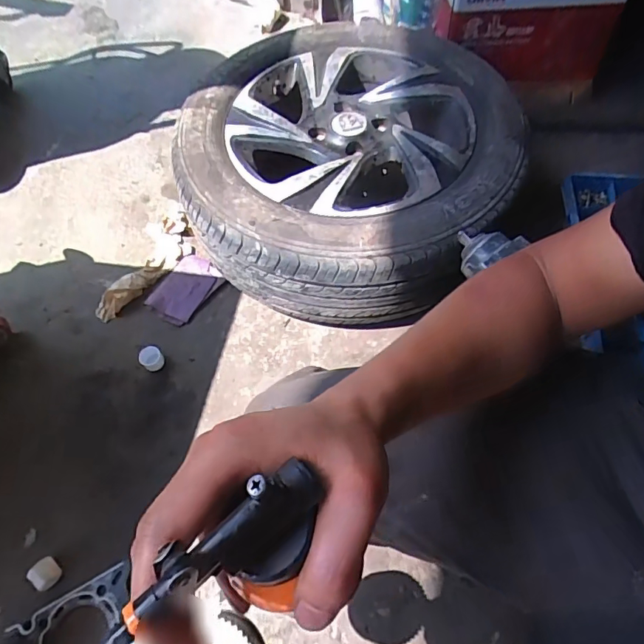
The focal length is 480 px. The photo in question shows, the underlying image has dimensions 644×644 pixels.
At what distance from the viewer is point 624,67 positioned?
1.100 meters

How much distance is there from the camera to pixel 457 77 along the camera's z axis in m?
0.909

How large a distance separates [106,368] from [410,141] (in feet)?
2.174

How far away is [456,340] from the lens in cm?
32.3

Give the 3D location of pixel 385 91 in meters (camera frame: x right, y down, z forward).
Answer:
(0.119, -0.432, 0.905)

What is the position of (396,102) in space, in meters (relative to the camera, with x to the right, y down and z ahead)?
(0.140, -0.410, 0.901)

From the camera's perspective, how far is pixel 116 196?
1.069 meters

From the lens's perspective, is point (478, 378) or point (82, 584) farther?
point (82, 584)

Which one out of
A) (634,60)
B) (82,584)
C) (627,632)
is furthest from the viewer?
(634,60)

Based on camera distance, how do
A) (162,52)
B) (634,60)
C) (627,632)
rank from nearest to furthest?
(627,632)
(634,60)
(162,52)

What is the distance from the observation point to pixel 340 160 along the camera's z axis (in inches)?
32.45

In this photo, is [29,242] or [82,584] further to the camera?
[29,242]

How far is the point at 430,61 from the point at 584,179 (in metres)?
0.400

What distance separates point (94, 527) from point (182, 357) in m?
0.297

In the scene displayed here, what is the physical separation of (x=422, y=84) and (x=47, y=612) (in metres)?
1.046

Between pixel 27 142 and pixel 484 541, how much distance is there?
4.102 feet

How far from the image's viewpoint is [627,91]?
110.9 cm

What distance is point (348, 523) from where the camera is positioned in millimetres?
191

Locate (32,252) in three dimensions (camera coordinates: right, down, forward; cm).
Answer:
(-61.0, -14.6, 101.8)

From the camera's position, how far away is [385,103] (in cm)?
90.1

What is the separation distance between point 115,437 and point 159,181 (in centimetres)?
60.1

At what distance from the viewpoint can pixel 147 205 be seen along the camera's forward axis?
3.482 ft
